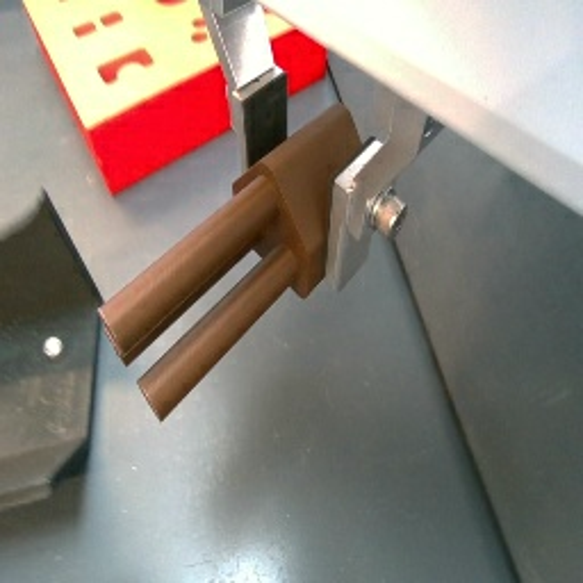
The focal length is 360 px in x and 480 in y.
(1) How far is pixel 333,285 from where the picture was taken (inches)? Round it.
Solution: 5in
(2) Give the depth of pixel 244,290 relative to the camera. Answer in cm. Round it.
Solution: 12cm
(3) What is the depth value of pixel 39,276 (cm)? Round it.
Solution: 21cm
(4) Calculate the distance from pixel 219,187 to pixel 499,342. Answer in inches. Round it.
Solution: 8in
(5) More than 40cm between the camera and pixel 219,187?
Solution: Nope
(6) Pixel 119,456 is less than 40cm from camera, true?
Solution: Yep
